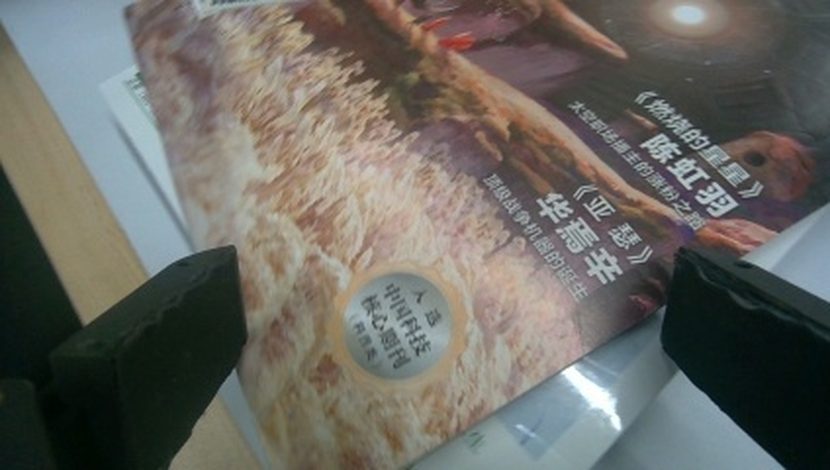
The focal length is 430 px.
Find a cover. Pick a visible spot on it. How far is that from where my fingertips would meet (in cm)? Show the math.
Where the fingertips would meet: pixel (448, 259), depth ≈ 11.2 cm
Cover: pixel (457, 161), depth ≈ 12.7 cm
Ahead = object depth − fingertip depth = 12.7 − 11.2 = 1.5 cm
Right of the fingertips ≈ 0.4 cm
Down from the fingertips ≈ -2.8 cm
Straight-line distance = √(ahead² + right² + down²) = √(1.5² + 0.4² + (-2.8)²) = 3.2 cm
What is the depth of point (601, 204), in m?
0.116
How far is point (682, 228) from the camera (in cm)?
11.0
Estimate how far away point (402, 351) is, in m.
0.105
